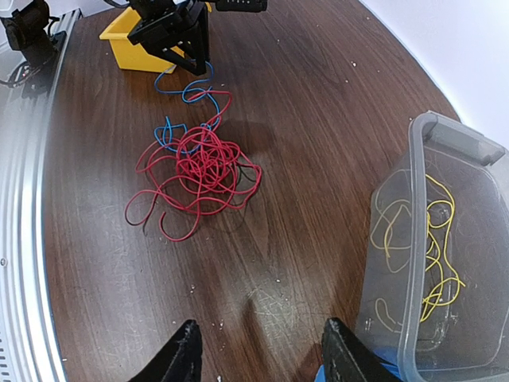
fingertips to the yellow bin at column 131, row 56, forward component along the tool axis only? 34.1 centimeters
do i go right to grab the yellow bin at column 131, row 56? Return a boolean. False
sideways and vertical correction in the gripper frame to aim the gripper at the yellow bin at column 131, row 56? 19.9 centimeters to the left, then 13.5 centimeters up
